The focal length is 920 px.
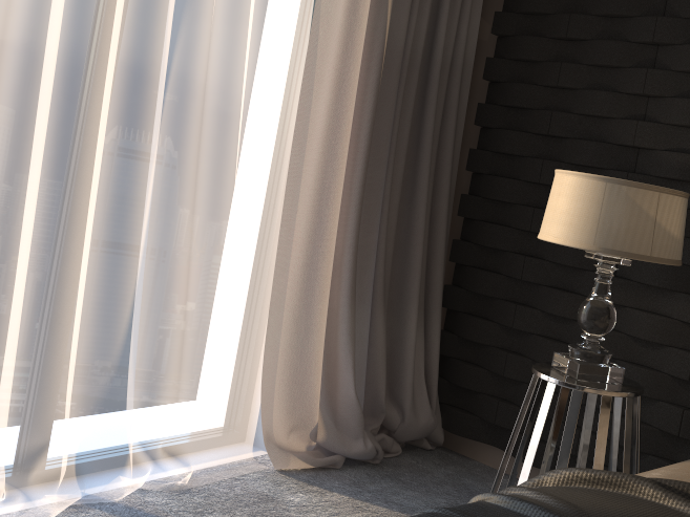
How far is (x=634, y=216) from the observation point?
263 cm

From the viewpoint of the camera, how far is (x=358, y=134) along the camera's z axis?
3426 millimetres

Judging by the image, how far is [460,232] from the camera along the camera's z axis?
4.04 m

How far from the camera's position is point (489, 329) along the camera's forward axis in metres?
3.80

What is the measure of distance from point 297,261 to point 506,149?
1.01m

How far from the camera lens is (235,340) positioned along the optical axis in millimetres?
3331

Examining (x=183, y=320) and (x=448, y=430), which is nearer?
(x=183, y=320)

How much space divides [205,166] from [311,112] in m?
0.46

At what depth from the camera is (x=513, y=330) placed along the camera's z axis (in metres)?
3.75

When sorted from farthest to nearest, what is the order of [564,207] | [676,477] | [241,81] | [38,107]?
[241,81]
[564,207]
[38,107]
[676,477]

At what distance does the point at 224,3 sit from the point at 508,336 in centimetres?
172

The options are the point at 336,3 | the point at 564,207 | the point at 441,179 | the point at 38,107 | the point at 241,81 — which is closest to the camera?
the point at 38,107

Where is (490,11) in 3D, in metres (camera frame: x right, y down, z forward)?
(0.64, -1.09, 3.99)

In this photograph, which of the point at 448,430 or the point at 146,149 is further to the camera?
the point at 448,430

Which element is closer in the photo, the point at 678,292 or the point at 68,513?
the point at 68,513

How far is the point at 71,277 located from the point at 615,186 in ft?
5.07

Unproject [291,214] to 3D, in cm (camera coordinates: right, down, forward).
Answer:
(-18, -16, 334)

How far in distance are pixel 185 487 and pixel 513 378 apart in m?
1.31

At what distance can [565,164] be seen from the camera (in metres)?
3.57

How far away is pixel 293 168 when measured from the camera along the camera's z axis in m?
3.30

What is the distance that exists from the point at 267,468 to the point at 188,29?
1574 mm

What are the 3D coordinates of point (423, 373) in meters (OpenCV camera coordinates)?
(0.32, 0.47, 3.82)

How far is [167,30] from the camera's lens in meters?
2.74
